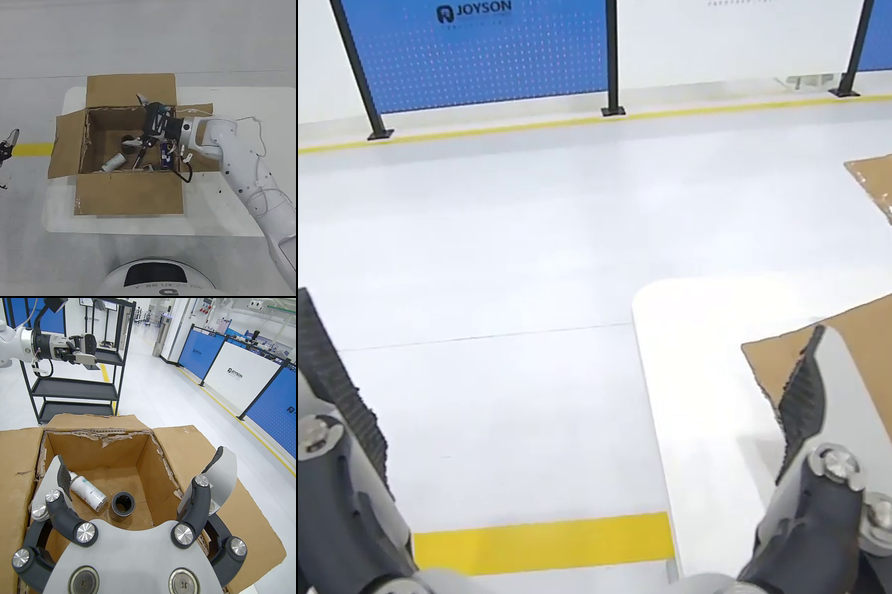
pixel [301, 95] or pixel [616, 306] farther away: pixel [301, 95]
pixel [613, 208] distance from lens (meters): 1.94
camera depth of pixel [868, 111] (meters): 2.65
distance pixel [616, 306] to pixel [352, 7] (meters): 2.11
